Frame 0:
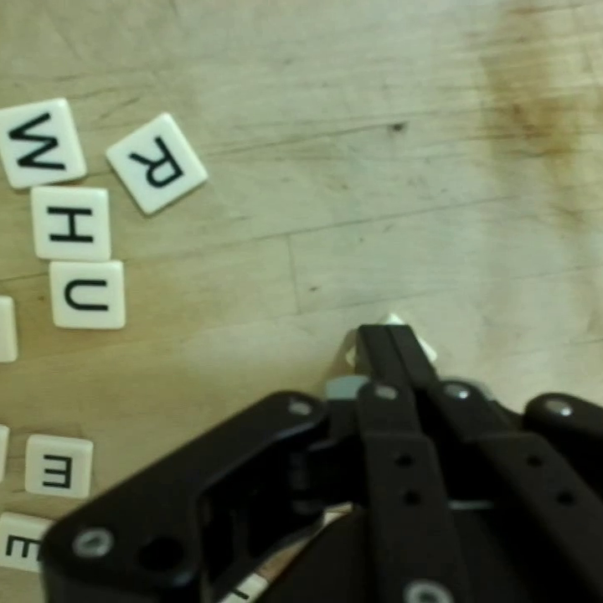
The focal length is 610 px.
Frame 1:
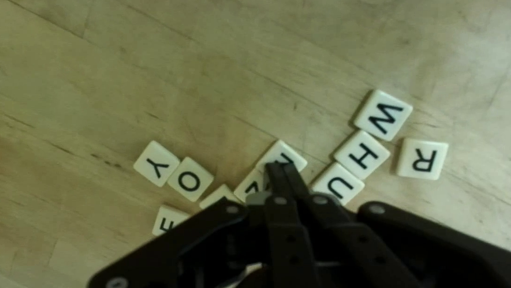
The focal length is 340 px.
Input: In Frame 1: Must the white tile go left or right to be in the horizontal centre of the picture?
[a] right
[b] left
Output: b
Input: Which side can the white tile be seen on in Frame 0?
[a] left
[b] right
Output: a
